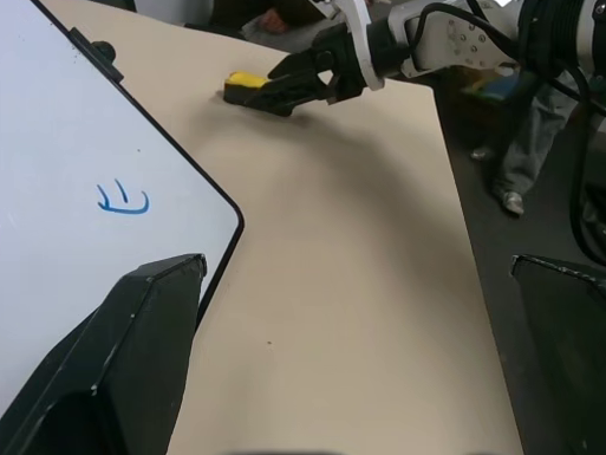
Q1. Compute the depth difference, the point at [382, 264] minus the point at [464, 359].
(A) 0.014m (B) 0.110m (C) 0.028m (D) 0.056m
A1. (D) 0.056m

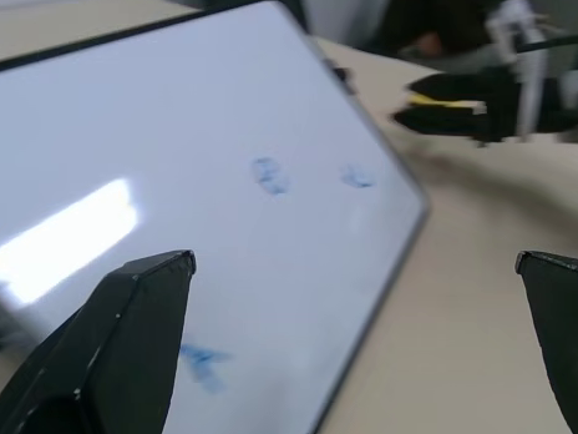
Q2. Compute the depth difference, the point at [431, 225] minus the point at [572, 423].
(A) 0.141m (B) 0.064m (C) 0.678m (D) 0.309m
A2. (D) 0.309m

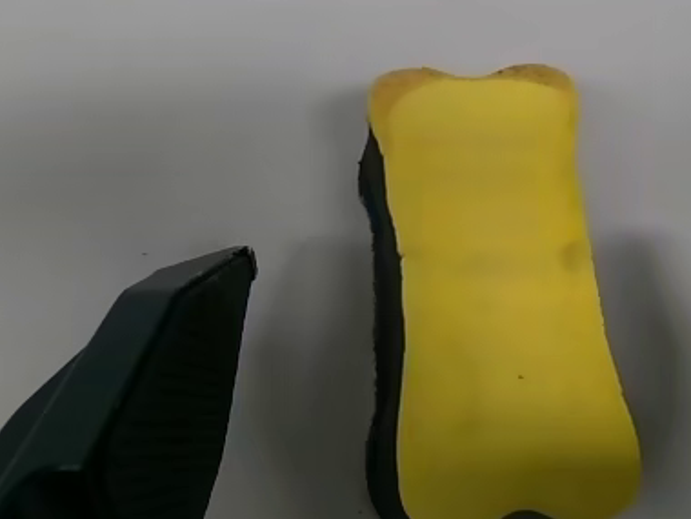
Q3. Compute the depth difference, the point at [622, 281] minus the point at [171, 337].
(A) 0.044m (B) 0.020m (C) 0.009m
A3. (A) 0.044m

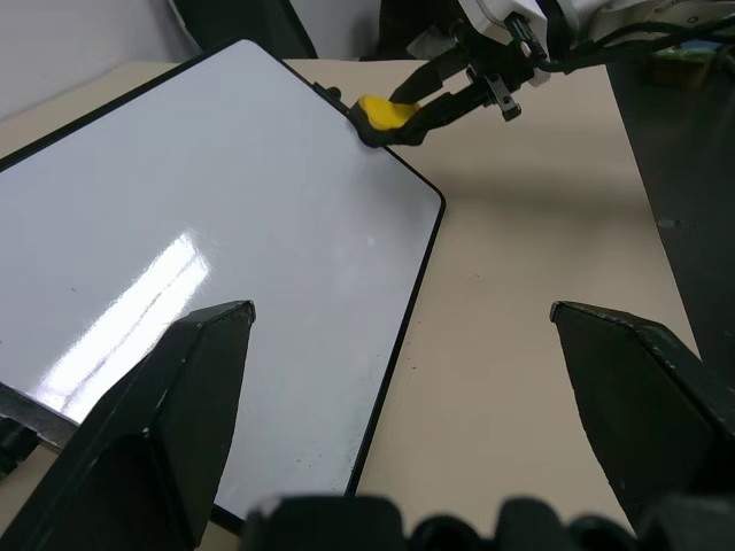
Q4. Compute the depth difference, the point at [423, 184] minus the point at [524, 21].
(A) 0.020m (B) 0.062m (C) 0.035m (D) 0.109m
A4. (D) 0.109m

